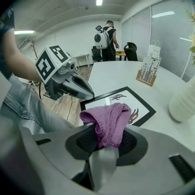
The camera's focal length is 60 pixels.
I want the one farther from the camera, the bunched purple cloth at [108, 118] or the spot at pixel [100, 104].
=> The spot at pixel [100, 104].
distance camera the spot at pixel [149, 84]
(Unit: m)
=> 0.224 metres.
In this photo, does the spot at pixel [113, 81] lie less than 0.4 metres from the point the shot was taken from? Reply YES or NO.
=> YES.
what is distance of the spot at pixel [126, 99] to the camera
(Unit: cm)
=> 18.3 centimetres.
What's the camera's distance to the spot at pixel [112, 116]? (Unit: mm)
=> 84 millimetres.
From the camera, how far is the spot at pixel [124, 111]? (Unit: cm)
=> 9.0 centimetres.
